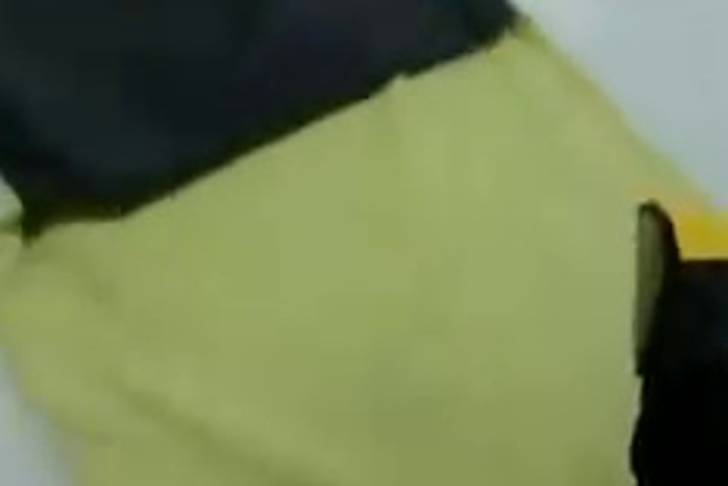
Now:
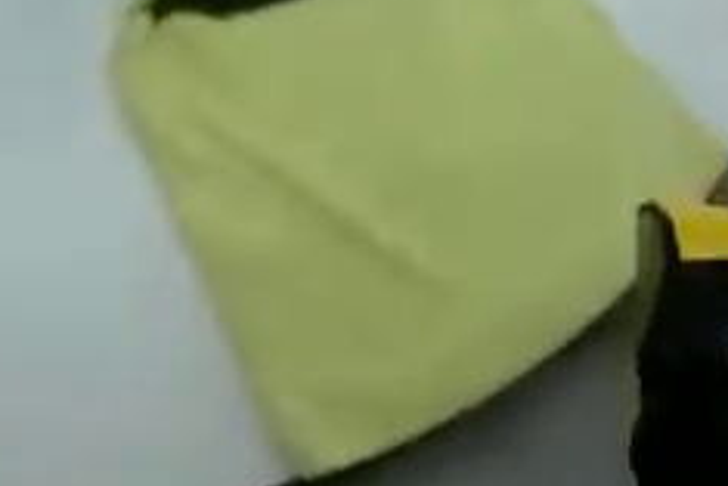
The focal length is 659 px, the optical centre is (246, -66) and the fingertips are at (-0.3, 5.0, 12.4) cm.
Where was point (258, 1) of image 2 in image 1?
[164, 184]
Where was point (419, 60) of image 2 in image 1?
[380, 219]
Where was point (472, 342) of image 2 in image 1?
out of view
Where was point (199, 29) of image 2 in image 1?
[86, 239]
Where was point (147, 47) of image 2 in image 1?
[19, 279]
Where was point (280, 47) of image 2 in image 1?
[198, 242]
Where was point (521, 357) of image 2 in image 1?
out of view
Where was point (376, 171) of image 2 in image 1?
[328, 397]
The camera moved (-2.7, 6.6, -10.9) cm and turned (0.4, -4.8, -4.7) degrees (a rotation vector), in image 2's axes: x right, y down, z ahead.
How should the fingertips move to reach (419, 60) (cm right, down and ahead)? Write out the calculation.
Match in image 1: (380, 219)
Lens distortion: too large to triangulate
Depth: about 37.2 cm
Right of the camera: about 10.2 cm
Down from the camera: about 7.4 cm
From the fingertips = (right, down, depth) - fingertips = (10.2, 7.4, 37.2) - (-0.3, 5.0, 12.4) = (10.5, 2.4, 24.8) cm
Between the fingers? no
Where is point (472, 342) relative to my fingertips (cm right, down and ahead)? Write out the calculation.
Match in image 1: out of view, so can't triangulate
Depth: about 24.3 cm
Right of the camera: about 10.2 cm
Down from the camera: about 18.5 cm
From the fingertips = (right, down, depth) - fingertips = (10.2, 18.5, 24.3) - (-0.3, 5.0, 12.4) = (10.5, 13.5, 11.9) cm
Between the fingers? no
